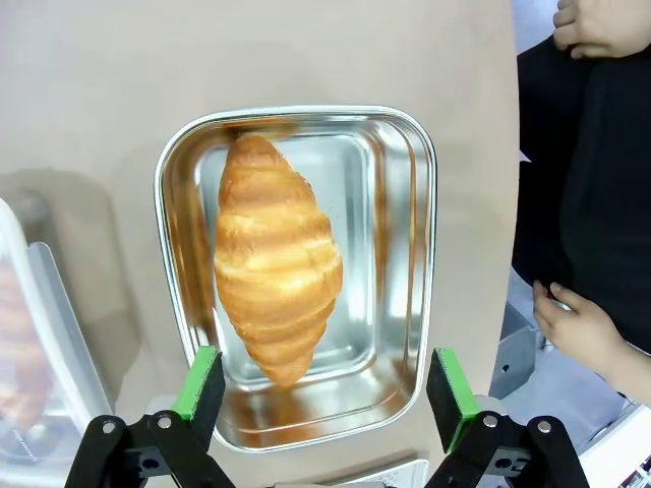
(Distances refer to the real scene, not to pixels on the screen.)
* **distance between the spot at (533, 76) and the spot at (564, 287):** 10.9 inches
* **the spot at (533, 76) distance from viewpoint:** 15.1 inches
* **more distant: the spot at (638, 266) or the spot at (448, 97):** The spot at (638, 266)
* **3D dist the spot at (448, 97) to the spot at (232, 466):** 12.7 inches
* **depth to the spot at (564, 287):** 16.3 inches
* **true distance the spot at (638, 266) to the spot at (576, 188):** 4.3 inches
* **camera-to-spot at (613, 194) distance:** 11.1 inches
* **the spot at (576, 188) to the spot at (232, 466) depth separation:** 2.4 inches
